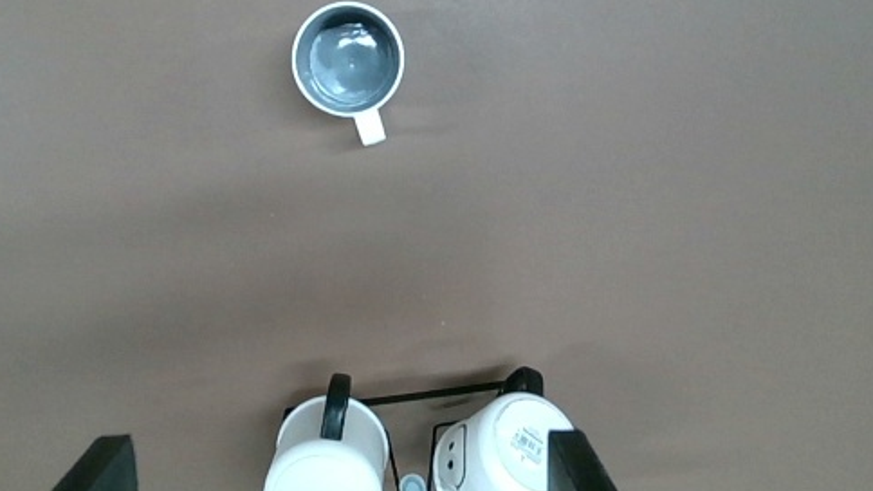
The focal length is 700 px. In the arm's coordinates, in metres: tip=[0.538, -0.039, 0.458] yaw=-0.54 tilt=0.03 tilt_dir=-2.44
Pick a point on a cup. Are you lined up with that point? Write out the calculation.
Cup: at (325, 475)
Spot straight below the gripper: (376, 183)
Gap right in the image ~ -0.039 m
Gap up in the image ~ -0.198 m
Image right, in the arm's axes = (cos(yaw), sin(yaw)) = (cos(-0.54), sin(-0.54)) = (0.858, -0.514)
Image up, in the arm's axes = (-sin(yaw), cos(yaw)) = (0.514, 0.858)
Move = gap right * image right + gap up * image up = -0.039 * (0.858, -0.514) + (-0.198) * (0.514, 0.858) = (-0.135, -0.150) m
Target = tip + move = (0.538, -0.039) + (-0.135, -0.150) = (0.403, -0.189) m
Distance to move = sqrt((-0.135)**2 + (-0.150)**2) = 0.202 m
Lined up (within 0.02 m)? 0.202 >= 0.02, so no
